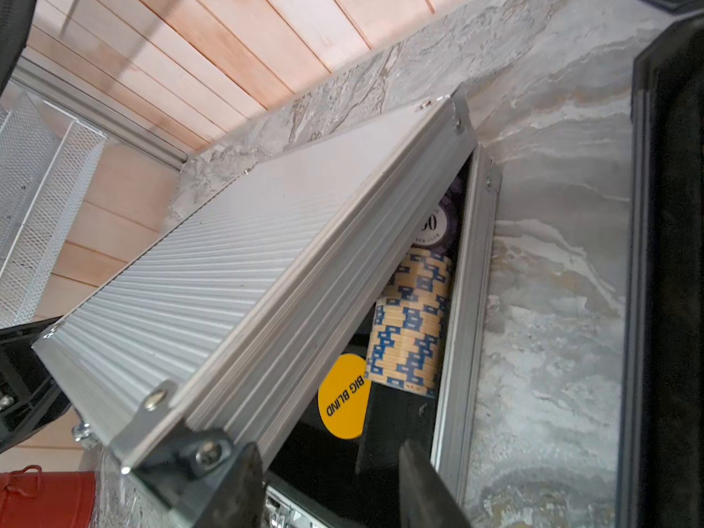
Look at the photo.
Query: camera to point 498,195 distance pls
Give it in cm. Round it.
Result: 23 centimetres
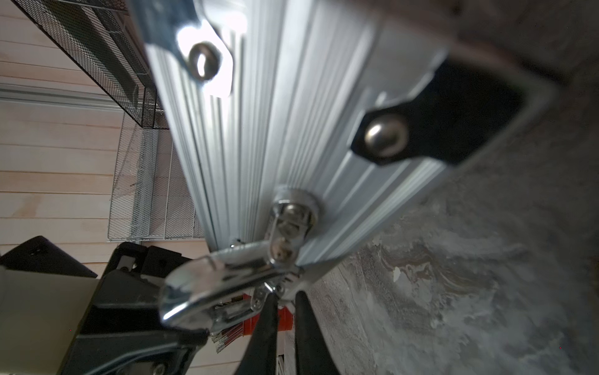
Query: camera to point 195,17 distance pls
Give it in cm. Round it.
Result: 4 centimetres
